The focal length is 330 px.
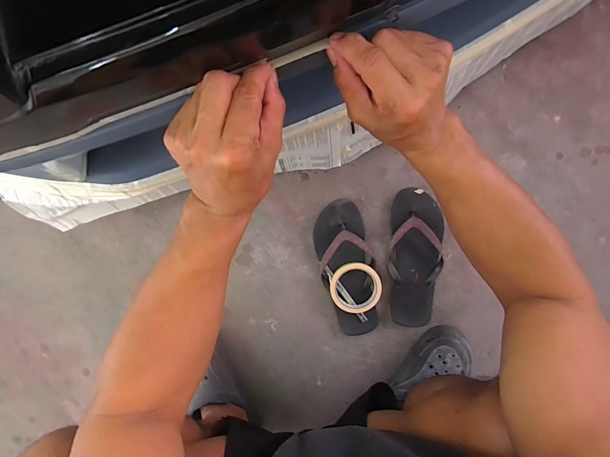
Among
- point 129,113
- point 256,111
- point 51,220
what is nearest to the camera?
point 256,111

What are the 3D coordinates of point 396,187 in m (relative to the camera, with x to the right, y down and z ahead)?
(0.183, -0.080, 0.647)

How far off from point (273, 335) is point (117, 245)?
0.39 m

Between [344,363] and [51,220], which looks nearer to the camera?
[51,220]

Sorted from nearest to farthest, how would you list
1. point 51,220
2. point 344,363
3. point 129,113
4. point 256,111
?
point 256,111 → point 129,113 → point 51,220 → point 344,363

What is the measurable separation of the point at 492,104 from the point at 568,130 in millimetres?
160

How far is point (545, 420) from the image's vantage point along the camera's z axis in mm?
245

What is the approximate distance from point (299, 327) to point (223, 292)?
1.327 ft

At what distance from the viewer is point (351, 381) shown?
690 mm

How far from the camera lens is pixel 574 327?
0.28 m

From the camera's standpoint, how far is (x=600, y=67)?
0.61 meters

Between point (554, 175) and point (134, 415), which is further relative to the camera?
point (554, 175)

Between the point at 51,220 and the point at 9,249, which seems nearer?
the point at 51,220

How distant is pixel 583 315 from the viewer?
288 mm

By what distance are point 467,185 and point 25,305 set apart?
90.9 centimetres

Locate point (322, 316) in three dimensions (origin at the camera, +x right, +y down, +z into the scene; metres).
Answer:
(0.038, 0.186, 0.686)

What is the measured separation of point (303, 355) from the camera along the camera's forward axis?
69.4cm

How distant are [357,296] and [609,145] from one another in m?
0.57

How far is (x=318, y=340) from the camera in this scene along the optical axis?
69.0 centimetres

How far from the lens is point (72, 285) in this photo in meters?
0.73

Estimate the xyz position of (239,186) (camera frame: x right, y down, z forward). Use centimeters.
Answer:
(-5.3, -3.4, 26.8)

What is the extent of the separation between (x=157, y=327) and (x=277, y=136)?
0.626 ft

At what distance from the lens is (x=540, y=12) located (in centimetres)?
44.2
